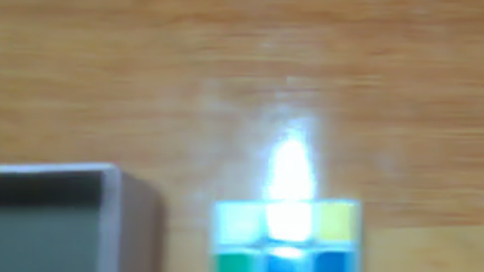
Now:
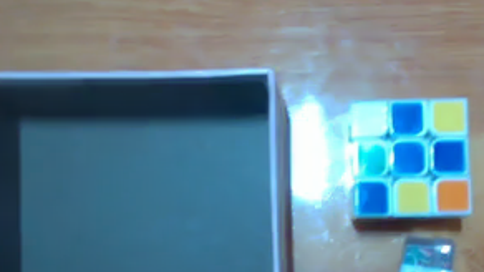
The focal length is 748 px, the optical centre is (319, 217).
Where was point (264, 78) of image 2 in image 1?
[99, 175]
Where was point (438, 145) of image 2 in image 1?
[321, 256]
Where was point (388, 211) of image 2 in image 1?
out of view
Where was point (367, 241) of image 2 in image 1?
out of view
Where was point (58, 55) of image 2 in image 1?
out of view
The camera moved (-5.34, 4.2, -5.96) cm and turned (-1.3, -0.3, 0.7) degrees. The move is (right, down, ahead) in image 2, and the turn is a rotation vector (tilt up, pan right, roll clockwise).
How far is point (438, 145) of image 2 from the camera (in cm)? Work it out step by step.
Match in image 1: (321, 256)
Lens distortion: small
Without the rotation = (321, 256) rotated by (1.3, 0.3, -0.7) degrees = (325, 239)
Disparity in x = 325 - 438 = -113 px
Pixels from centre = 325 - 319 = 6 px
Depth = (focal length * move right - pixels from centre * move ahead) / disparity = (748 * (-5.34) - 6 * (-5.96)) / (-113) = (-3994.32 - (-35.76)) / (-113) = -3958.56 / (-113) = 35.0 cm
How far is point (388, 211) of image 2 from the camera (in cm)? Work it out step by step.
Match in image 1: out of view, so can't triangulate
Estimated depth ~ 34.7 cm
